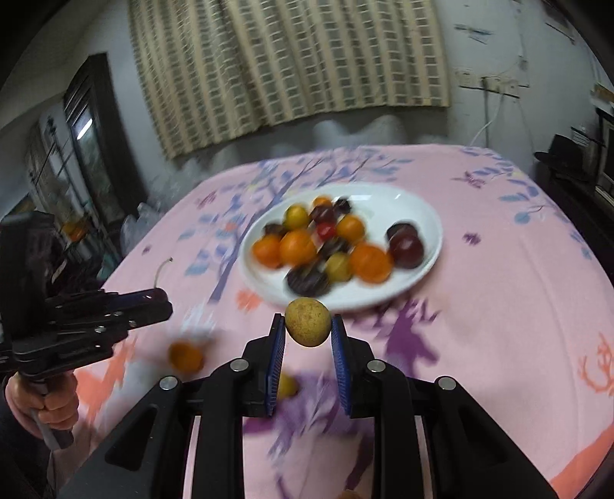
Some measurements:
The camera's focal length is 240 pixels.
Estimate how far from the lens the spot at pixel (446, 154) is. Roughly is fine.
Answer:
I'd estimate 47 centimeters.
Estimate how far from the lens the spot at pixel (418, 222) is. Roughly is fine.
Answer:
I'd estimate 28 centimeters.
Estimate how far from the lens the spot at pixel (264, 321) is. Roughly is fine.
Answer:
I'd estimate 24 centimeters.
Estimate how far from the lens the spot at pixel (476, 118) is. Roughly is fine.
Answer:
I'd estimate 70 centimeters.
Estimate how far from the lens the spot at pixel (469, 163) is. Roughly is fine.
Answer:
I'd estimate 41 centimeters.
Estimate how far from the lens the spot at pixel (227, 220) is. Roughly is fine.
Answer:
I'd estimate 44 centimeters.
